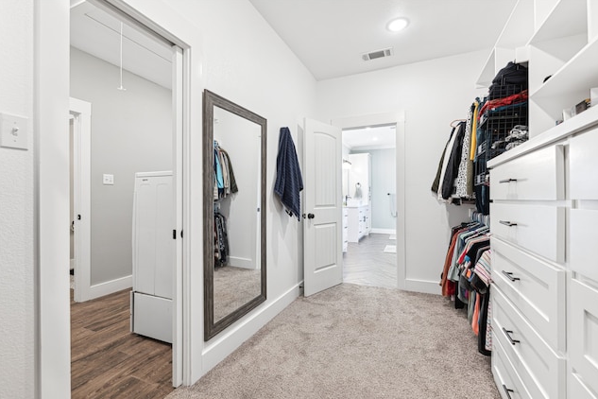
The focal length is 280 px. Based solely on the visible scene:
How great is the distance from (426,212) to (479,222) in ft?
2.36

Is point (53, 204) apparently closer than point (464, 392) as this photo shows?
Yes

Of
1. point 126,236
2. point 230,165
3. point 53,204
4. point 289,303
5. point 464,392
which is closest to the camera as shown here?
point 53,204

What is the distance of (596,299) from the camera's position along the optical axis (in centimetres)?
70

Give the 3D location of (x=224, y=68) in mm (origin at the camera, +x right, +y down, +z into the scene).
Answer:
(-524, -917, 1949)

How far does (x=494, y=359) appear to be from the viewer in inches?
61.0

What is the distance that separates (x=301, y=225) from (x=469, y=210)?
1.83m

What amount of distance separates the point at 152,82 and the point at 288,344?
142 inches

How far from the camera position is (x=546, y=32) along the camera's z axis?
1352 millimetres

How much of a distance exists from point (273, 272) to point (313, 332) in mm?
634

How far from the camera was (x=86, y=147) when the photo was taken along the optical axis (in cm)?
301

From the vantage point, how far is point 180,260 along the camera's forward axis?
1.63 metres

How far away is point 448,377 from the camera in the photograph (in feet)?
5.42

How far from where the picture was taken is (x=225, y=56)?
195 centimetres

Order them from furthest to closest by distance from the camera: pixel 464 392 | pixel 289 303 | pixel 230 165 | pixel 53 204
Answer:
1. pixel 289 303
2. pixel 230 165
3. pixel 464 392
4. pixel 53 204

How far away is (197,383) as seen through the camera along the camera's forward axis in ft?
5.32

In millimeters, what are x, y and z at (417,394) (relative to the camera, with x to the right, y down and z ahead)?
(645, 1066, 1517)

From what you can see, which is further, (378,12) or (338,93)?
(338,93)

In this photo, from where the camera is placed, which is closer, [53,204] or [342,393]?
[53,204]

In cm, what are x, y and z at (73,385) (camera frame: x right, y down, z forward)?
(-130, 107, 160)

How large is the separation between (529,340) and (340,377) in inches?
40.2

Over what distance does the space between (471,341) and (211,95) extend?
2539 mm

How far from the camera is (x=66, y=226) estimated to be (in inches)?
43.0
